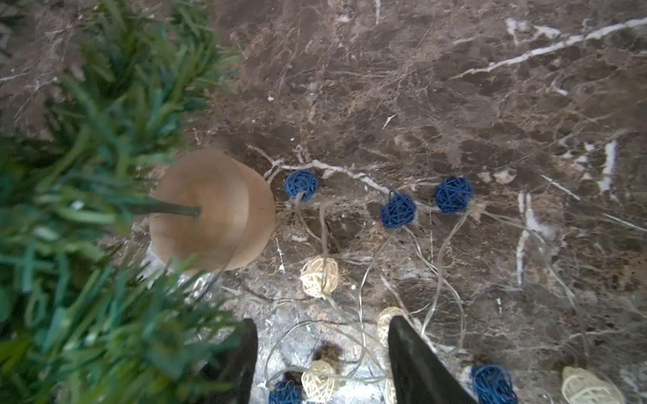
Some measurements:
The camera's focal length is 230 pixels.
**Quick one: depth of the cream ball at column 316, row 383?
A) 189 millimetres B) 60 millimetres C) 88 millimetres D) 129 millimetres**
A

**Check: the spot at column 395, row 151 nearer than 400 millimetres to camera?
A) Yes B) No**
A

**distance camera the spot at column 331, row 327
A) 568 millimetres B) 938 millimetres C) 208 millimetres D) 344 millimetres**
C

